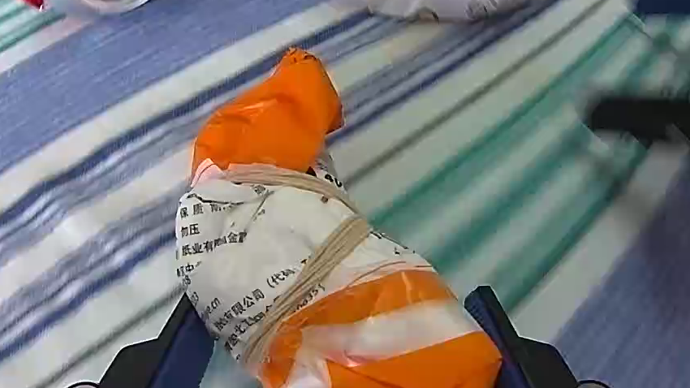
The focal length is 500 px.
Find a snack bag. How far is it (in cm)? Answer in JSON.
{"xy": [342, 322], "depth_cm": 9.0}
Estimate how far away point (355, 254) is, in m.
0.096
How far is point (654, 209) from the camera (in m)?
0.156
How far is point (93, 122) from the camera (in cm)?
15.9
